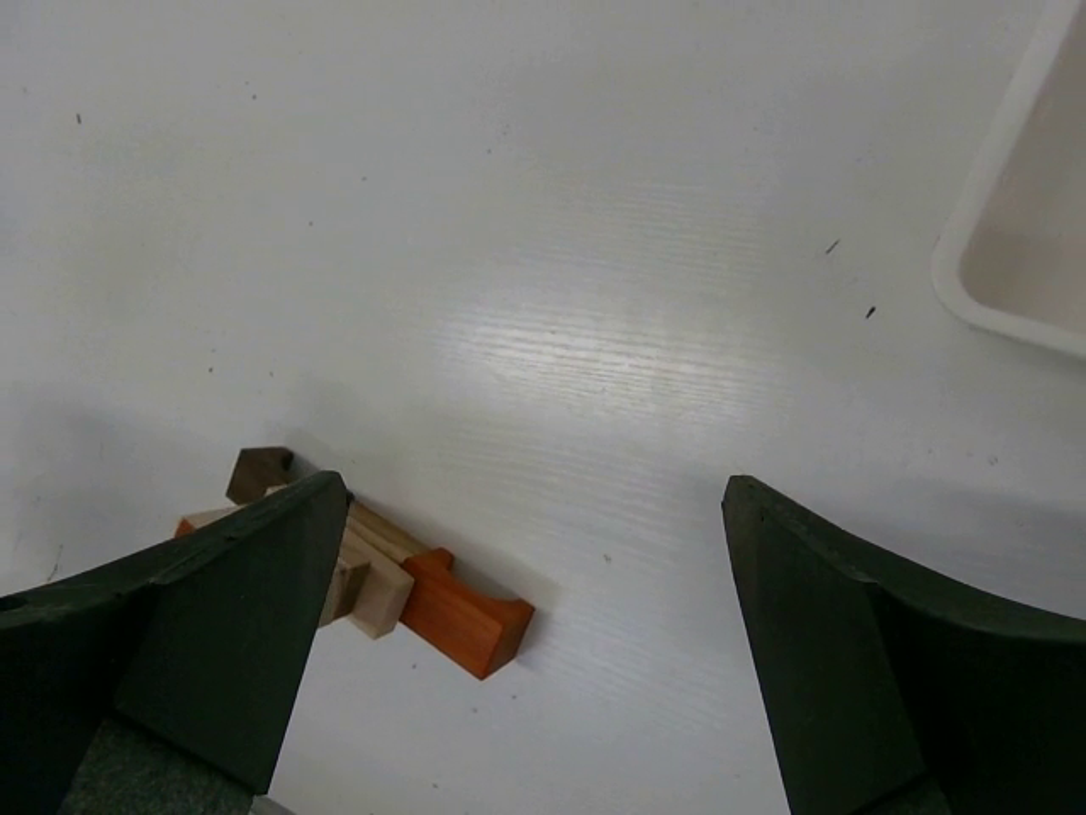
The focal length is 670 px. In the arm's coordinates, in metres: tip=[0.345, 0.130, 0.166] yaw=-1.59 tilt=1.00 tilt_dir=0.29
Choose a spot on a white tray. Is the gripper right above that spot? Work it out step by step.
White tray: at (1008, 270)
Where the gripper would land: (699, 467)
Gap right in the image ≈ 0.114 m
Gap up in the image ≈ 0.071 m
Image right, in the arm's axes = (cos(yaw), sin(yaw)) = (cos(-1.59), sin(-1.59)) = (-0.019, -1.000)
Image up, in the arm's axes = (-sin(yaw), cos(yaw)) = (1.000, -0.019)
Move = gap right × image right + gap up × image up = 0.114 × (-0.019, -1.000) + 0.071 × (1.000, -0.019) = (0.069, -0.115) m
Target = tip + move = (0.345, 0.130) + (0.069, -0.115) = (0.414, 0.015) m
Distance to move = √(0.069² + (-0.115)²) = 0.134 m
Lined up (within 0.02 m)? 0.134 ≥ 0.02, so no
